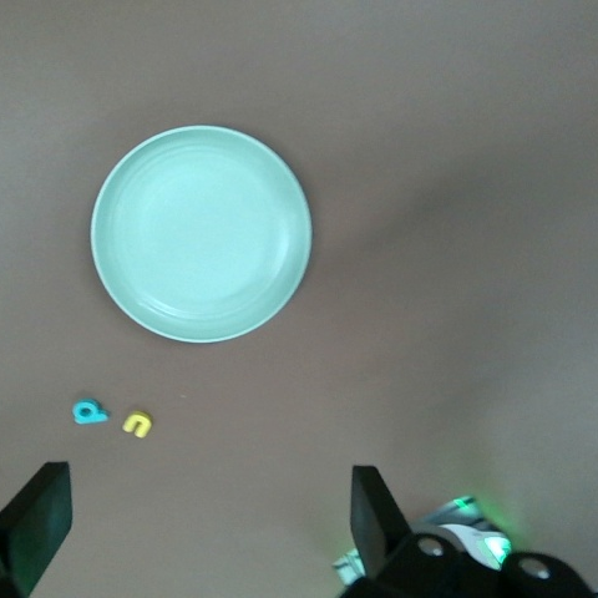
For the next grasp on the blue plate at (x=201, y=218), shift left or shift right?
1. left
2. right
1. left
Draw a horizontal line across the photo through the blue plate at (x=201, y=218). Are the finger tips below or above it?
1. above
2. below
2. below
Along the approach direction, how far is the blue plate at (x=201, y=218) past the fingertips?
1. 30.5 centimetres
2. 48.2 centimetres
1. 30.5 centimetres
